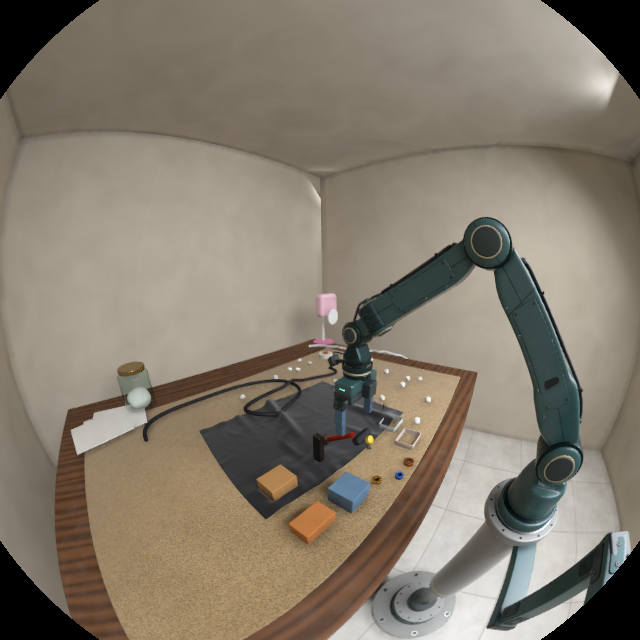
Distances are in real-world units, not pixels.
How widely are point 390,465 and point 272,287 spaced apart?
5.729 ft

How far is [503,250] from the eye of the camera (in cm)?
23.6

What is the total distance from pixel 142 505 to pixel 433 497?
0.817 metres

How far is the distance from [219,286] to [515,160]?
8.390ft

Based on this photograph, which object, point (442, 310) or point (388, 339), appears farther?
point (388, 339)

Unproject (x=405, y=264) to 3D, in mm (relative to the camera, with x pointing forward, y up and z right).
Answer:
(1902, 481, 742)

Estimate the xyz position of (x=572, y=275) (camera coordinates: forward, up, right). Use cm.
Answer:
(96.2, 32.3, 183.5)

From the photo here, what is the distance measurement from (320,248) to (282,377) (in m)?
1.623

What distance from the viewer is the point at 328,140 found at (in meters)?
1.506

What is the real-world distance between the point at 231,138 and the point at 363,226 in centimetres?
143.3

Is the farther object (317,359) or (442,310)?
(442,310)

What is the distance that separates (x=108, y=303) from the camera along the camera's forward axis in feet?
3.418

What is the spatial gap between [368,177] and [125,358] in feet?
8.286

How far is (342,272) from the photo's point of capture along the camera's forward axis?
2.357 m

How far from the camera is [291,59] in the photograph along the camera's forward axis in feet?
2.042

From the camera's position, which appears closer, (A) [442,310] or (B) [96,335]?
(B) [96,335]

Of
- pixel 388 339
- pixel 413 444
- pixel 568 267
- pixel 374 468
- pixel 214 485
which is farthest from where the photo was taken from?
pixel 388 339

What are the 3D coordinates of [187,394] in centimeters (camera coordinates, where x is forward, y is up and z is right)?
(105.7, -39.3, -69.9)

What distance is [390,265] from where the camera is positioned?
1.998 metres

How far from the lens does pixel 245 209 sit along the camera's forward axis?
1.723 metres

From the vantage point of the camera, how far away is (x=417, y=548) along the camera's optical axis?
0.726m

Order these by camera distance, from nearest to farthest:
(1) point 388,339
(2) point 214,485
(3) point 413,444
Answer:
(2) point 214,485 → (3) point 413,444 → (1) point 388,339

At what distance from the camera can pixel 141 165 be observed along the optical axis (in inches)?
39.75
